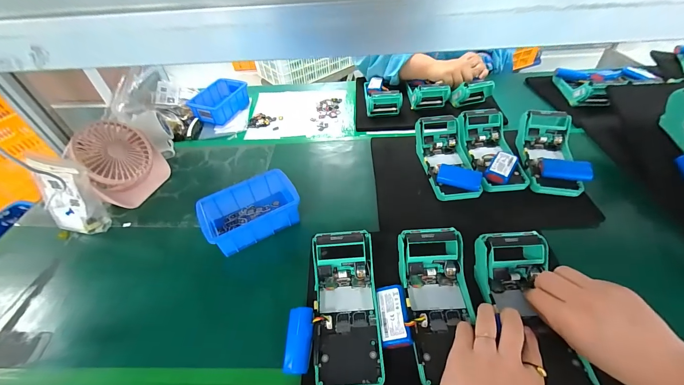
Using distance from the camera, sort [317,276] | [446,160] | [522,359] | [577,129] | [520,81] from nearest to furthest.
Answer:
[522,359], [317,276], [446,160], [577,129], [520,81]

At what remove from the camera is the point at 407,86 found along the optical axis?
75.8 centimetres

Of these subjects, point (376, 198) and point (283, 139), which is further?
point (283, 139)

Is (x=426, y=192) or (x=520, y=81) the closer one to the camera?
(x=426, y=192)

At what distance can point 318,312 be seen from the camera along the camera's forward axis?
350 millimetres

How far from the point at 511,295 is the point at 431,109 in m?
0.49

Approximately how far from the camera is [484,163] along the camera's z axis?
518 millimetres

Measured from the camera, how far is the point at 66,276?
44.7 cm

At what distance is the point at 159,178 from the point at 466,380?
59.4cm

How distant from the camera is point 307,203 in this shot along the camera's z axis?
0.52m

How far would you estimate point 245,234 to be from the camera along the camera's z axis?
441mm

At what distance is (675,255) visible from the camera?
0.39 metres

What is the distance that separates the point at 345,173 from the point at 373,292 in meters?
0.26

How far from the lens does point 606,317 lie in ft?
0.85

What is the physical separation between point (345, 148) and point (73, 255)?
512 millimetres

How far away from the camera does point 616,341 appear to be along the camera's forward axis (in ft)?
0.83

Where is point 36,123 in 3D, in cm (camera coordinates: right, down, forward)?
(-63.4, -14.3, 60.0)

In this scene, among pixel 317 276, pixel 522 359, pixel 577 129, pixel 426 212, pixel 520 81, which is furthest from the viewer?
pixel 520 81

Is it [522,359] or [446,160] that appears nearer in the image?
[522,359]

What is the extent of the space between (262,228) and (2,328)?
1.194ft

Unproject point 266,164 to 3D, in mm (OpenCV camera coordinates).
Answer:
(-158, -59, 606)

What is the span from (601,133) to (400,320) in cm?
59.3

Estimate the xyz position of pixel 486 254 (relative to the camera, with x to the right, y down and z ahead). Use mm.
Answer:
(176, 75, 351)
